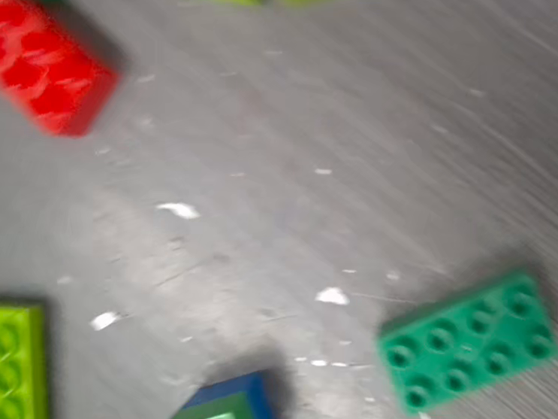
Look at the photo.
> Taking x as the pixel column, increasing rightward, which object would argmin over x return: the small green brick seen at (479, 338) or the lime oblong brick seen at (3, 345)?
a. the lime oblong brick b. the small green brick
a
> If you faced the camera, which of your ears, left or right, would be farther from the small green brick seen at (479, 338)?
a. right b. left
a
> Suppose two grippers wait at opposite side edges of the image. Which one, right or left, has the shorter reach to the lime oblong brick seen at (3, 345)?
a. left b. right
a
